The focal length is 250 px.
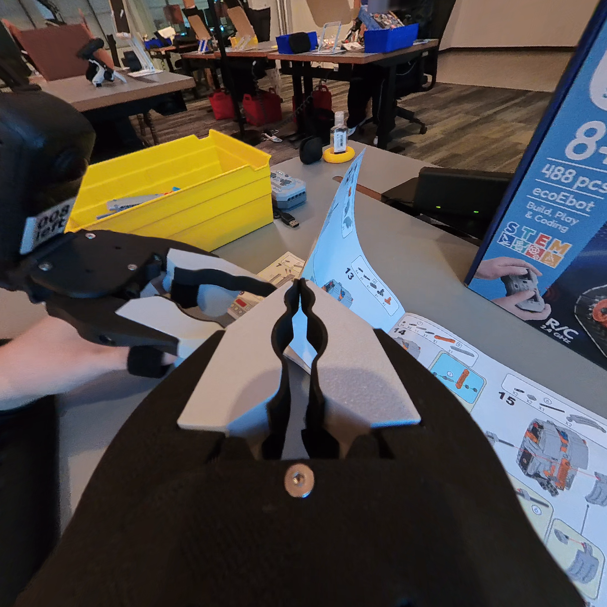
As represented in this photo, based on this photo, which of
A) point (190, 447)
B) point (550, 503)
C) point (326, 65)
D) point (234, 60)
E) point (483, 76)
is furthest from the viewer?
point (483, 76)

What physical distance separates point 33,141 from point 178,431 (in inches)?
5.34

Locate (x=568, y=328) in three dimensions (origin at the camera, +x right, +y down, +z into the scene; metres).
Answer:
(0.233, 0.022, 0.224)

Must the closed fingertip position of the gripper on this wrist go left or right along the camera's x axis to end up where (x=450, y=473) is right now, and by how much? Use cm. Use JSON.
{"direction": "right", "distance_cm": 3.3}

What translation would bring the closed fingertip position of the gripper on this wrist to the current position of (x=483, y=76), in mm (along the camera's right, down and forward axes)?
(2634, -3314, 3577)

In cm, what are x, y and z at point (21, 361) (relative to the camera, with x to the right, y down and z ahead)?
(-19.0, 3.9, 17.1)

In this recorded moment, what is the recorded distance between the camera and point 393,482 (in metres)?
0.05

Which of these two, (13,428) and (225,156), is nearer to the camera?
(13,428)

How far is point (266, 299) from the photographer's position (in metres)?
0.11

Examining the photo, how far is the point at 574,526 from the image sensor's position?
0.16 metres

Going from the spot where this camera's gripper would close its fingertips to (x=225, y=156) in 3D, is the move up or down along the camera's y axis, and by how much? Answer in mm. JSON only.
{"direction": "up", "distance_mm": 253}

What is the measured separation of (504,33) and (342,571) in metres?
7.31

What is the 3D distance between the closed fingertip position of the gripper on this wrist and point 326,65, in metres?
2.99

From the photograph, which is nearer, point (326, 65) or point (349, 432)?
point (349, 432)

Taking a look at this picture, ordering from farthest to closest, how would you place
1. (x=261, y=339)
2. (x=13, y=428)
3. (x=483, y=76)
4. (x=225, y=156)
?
(x=483, y=76), (x=225, y=156), (x=13, y=428), (x=261, y=339)

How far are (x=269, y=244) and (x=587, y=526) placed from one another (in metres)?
0.40

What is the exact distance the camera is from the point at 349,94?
243.3cm

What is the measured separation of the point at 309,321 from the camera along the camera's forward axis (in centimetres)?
10.4

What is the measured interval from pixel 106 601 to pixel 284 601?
0.03 m

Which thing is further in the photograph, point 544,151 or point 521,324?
point 521,324

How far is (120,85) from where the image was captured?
1222 millimetres

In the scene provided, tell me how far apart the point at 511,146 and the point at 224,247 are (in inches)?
113.50

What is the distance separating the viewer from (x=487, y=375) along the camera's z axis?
0.22 m

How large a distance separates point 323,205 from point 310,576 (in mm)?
464

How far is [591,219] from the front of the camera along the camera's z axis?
0.18 metres

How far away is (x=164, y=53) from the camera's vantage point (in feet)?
14.06

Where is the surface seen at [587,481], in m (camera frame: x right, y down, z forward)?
(0.189, 0.118, 0.170)
